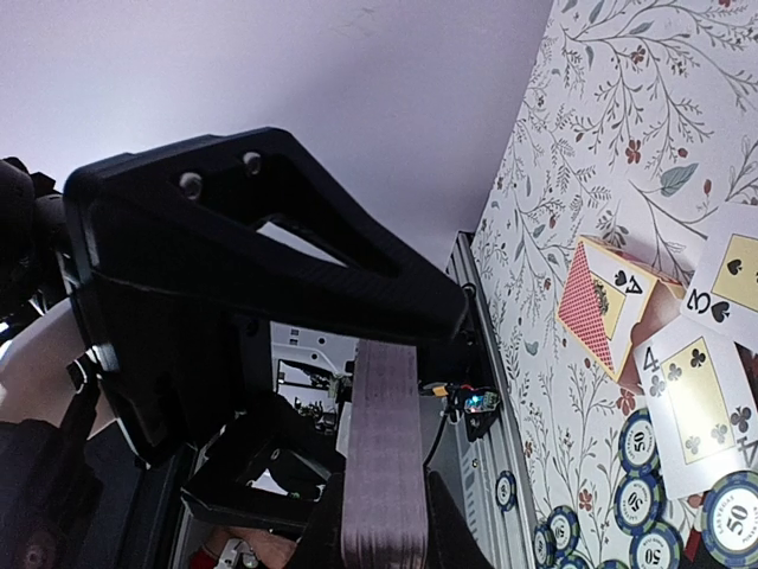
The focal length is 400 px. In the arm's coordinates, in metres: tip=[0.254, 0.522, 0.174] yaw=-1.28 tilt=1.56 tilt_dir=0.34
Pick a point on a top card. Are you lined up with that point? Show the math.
Top card: pixel (723, 293)
Going straight down, the gripper lands at: (753, 467)
Error right in the picture ≈ 0.049 m, after correcting for the viewing angle (in raw pixels, the point is left of the landing spot)
Error up in the picture ≈ 0.065 m
Picture right, in the arm's axes = (cos(yaw), sin(yaw)) = (cos(-1.28), sin(-1.28)) = (0.287, -0.958)
Picture up, in the arm's axes = (-sin(yaw), cos(yaw)) = (0.958, 0.287)
Move = error right · picture right + error up · picture up = 0.049 · (0.287, -0.958) + 0.065 · (0.958, 0.287) = (0.076, -0.028) m
New position = tip + move = (0.254, 0.522) + (0.076, -0.028) = (0.330, 0.494) m
Distance to move = √(0.076² + (-0.028)²) = 0.081 m
Lined up (within 0.02 m)? 0.081 ≥ 0.02, so no
